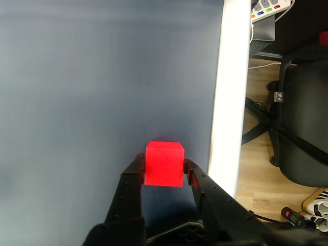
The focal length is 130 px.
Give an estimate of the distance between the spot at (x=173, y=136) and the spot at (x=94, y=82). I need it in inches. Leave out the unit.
5.5
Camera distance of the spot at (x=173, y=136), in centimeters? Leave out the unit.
18.4
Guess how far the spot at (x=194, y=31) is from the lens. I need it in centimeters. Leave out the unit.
18.1
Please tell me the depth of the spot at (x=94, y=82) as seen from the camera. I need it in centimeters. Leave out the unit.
18.4
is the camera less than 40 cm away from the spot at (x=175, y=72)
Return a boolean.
true
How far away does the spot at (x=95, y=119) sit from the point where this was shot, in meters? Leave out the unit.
0.185
